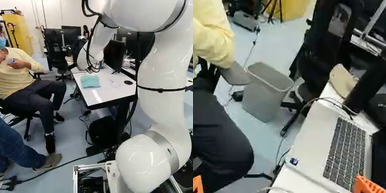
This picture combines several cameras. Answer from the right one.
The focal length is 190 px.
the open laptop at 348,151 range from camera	53.5 centimeters
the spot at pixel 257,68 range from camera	164.0 centimeters
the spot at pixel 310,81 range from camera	146.8 centimeters
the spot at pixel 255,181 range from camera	117.6 centimeters
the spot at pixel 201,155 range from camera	60.8 centimeters
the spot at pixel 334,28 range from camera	122.1 centimeters
